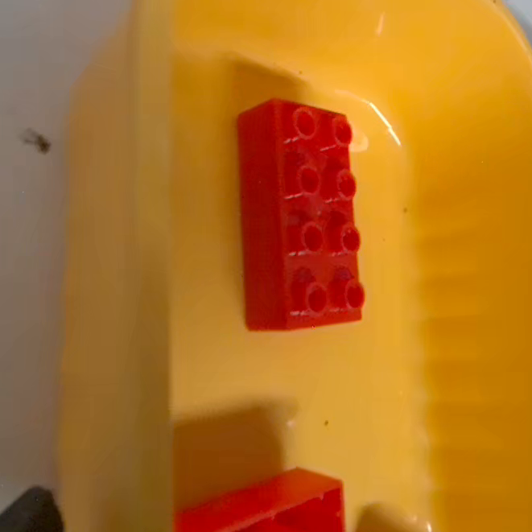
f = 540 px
**Question:** Test: the red lego at pixel (292,138) width greater than 2 cm?
**Answer:** Yes

**Question:** At what distance from the camera does the red lego at pixel (292,138) appear?
**Answer:** 16.3 cm from the camera.

